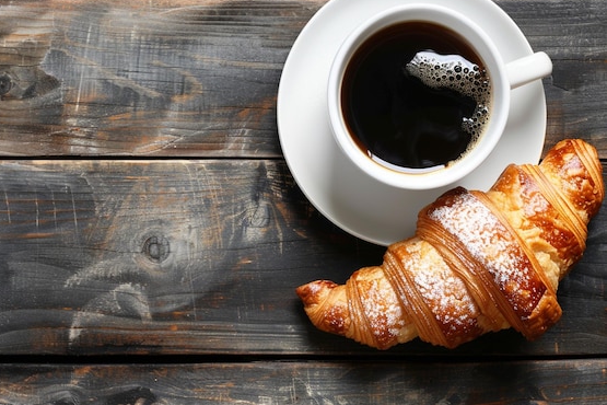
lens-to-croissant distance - 60.3 cm.
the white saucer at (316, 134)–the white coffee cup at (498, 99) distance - 10.2 cm.
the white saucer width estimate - 14.6 cm.
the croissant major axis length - 16.1 cm.
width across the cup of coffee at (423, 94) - 9.7 cm.
